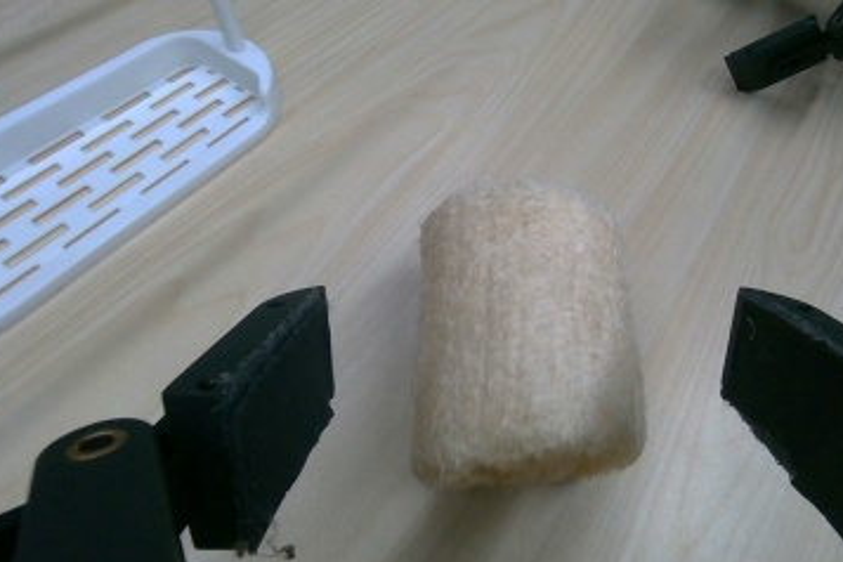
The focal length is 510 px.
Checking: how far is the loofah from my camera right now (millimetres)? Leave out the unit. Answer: 114
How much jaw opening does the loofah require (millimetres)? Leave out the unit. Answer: 55
